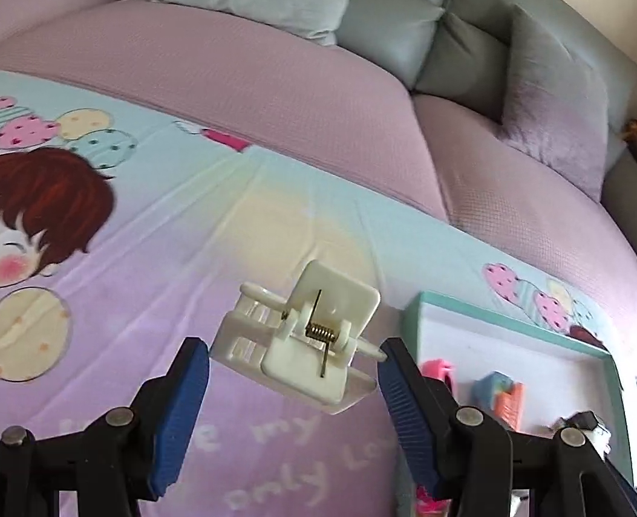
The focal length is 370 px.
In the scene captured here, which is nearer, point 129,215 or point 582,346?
point 129,215

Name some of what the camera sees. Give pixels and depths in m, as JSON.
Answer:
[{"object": "white clip", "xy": [303, 337], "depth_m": 0.095}]

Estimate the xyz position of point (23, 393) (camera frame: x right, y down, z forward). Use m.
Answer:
(-0.161, 0.077, 0.147)

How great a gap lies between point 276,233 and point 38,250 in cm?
18.1

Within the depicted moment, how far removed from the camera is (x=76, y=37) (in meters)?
0.41

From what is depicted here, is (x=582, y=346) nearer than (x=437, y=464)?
No

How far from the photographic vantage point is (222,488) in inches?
6.56

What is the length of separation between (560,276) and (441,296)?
1.168ft

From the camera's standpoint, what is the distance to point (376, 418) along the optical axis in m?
0.23

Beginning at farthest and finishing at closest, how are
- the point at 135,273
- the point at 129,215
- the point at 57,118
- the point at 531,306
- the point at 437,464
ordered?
the point at 531,306 > the point at 57,118 > the point at 129,215 > the point at 135,273 > the point at 437,464

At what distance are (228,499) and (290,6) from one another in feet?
2.58

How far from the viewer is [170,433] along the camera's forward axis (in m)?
0.07

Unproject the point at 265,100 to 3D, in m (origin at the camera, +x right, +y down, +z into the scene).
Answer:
(-0.066, -0.202, 0.442)

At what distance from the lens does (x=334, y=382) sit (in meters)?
0.09

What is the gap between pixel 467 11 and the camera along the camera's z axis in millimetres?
781

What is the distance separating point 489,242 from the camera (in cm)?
48.4

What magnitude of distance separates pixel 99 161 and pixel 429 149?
1.803ft

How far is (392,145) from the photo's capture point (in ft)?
1.65
